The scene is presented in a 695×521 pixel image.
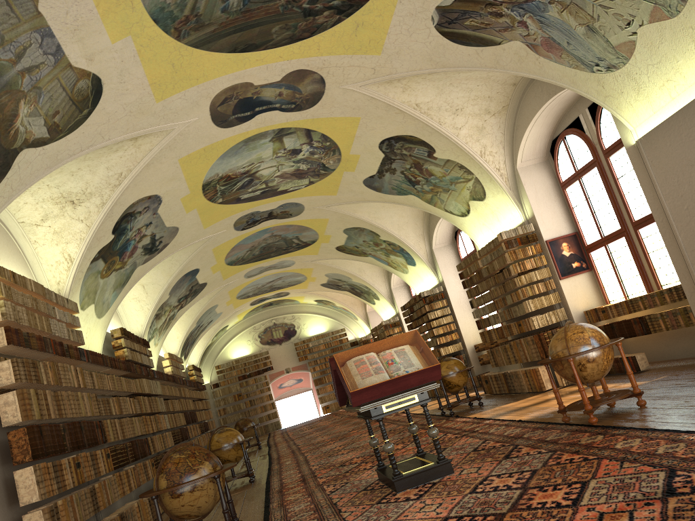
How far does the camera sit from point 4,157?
28.2 ft

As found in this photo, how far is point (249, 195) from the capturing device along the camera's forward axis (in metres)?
17.4

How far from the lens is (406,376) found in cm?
778

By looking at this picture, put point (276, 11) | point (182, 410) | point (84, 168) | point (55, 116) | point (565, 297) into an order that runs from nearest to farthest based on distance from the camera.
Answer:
1. point (55, 116)
2. point (276, 11)
3. point (84, 168)
4. point (565, 297)
5. point (182, 410)

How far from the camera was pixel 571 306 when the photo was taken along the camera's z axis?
1412 cm

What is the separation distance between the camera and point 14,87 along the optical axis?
7.88m

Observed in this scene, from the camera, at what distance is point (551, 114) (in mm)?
13498

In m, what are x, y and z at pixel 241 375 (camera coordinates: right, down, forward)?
(-6.64, 6.48, 37.88)

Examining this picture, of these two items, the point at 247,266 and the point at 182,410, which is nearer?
the point at 182,410

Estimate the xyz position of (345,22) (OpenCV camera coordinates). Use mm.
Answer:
(-29, -4301, 10328)

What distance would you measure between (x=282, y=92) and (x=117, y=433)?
26.8 feet

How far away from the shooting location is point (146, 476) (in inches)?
578

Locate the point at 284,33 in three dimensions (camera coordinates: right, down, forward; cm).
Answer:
(-109, -409, 1030)

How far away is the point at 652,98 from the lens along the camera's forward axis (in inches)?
379

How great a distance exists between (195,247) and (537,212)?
1080cm

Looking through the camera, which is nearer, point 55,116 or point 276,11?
point 55,116

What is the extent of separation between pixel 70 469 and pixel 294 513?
3926 millimetres

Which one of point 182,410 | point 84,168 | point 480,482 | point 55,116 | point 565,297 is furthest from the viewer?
point 182,410

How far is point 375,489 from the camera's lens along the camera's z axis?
27.6 feet

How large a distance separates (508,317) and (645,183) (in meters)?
5.70

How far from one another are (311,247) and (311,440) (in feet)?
27.6

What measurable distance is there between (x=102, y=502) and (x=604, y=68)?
11.5 metres
